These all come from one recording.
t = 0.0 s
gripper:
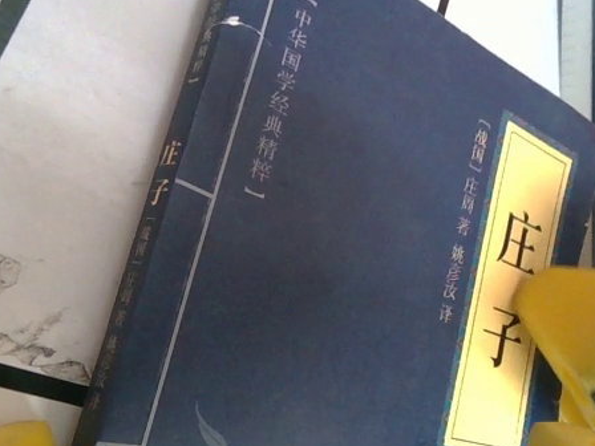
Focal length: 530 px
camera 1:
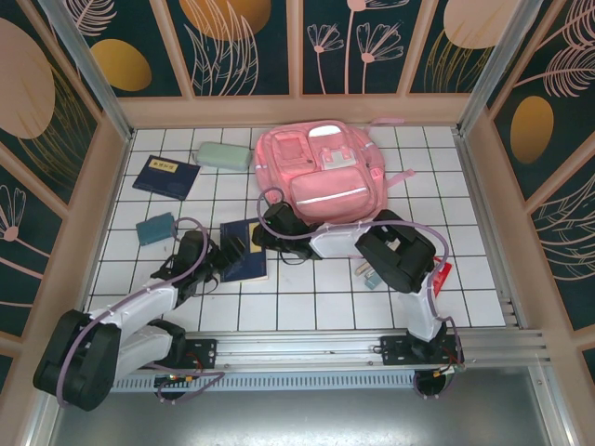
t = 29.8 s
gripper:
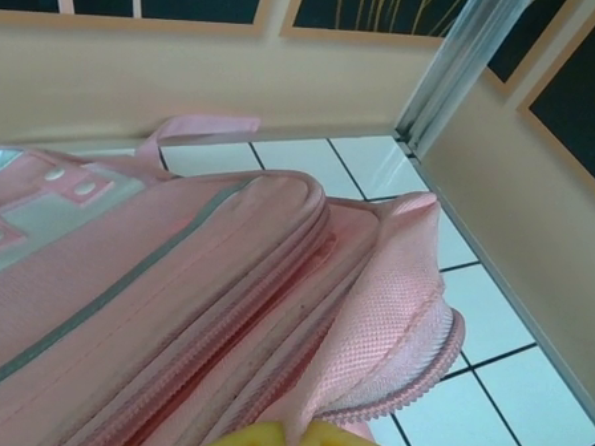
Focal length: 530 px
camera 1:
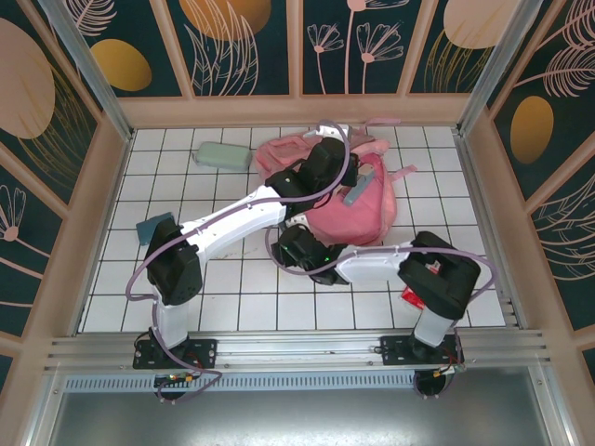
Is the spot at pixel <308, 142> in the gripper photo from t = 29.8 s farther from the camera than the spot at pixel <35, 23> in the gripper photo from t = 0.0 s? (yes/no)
Yes

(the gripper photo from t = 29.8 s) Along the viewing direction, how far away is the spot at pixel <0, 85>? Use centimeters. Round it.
43 cm

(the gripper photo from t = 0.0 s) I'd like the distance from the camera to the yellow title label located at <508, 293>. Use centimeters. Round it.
15 cm

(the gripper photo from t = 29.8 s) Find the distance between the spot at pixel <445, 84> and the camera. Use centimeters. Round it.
66 cm

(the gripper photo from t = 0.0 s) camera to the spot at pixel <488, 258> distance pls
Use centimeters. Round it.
14 cm

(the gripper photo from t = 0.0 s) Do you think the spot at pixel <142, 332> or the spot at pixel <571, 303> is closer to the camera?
The spot at pixel <142, 332>

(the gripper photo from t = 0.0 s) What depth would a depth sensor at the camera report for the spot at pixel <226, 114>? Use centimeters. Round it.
11 cm

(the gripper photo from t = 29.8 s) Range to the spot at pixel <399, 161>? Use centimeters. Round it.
63 cm

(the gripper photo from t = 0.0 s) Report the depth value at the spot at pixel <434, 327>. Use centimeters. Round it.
13 cm

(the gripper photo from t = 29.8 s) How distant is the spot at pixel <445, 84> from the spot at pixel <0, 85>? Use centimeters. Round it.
48 cm

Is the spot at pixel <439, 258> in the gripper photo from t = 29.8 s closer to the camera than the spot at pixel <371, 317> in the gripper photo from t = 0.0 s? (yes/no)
No

